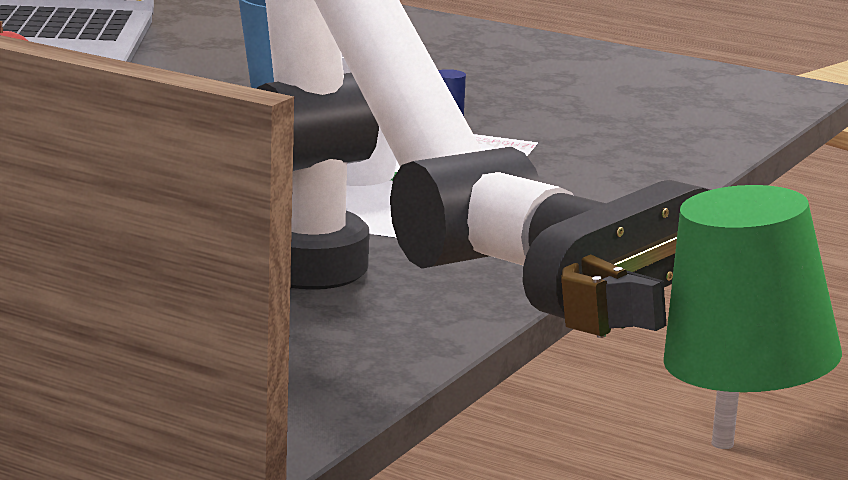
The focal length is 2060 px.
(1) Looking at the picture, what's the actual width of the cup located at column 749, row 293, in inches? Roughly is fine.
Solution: around 3 inches
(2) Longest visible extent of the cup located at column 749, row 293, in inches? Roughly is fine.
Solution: around 4 inches
